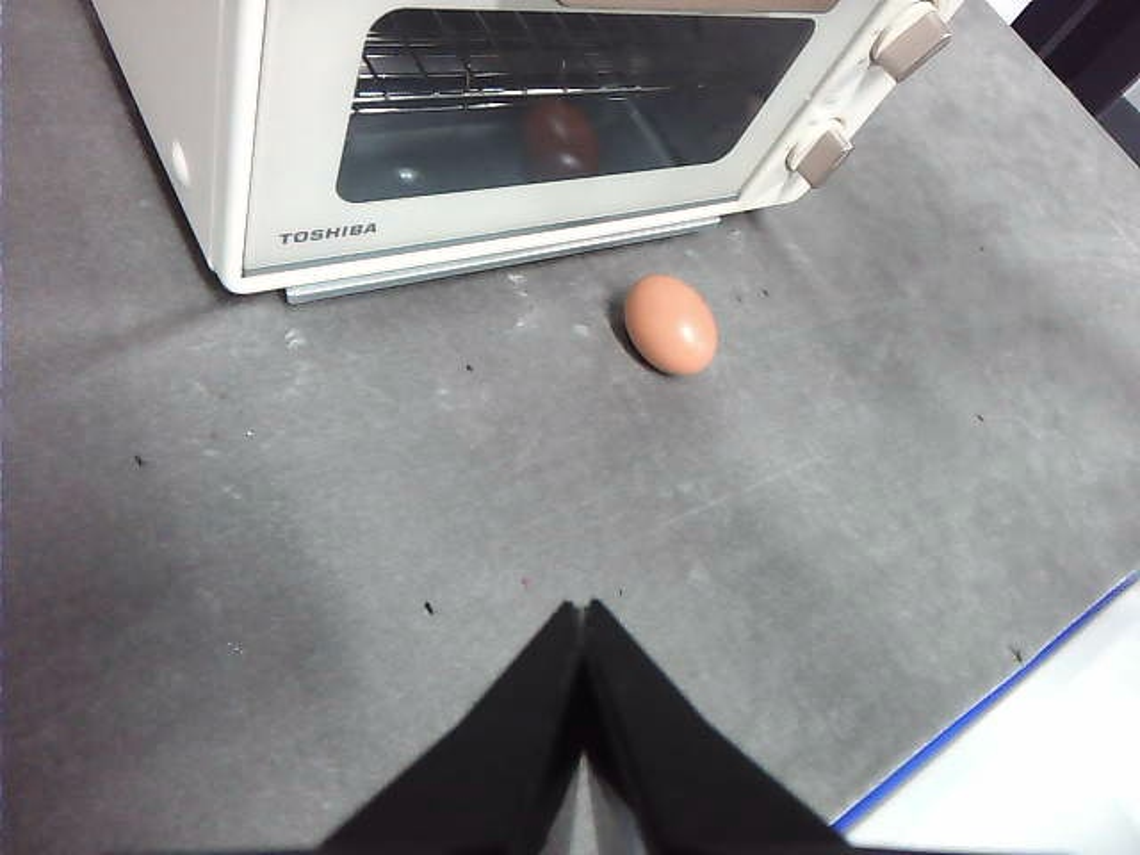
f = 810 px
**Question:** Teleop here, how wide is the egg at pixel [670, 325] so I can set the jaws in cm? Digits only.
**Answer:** 5.8

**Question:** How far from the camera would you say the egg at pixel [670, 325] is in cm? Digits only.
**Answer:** 42.9

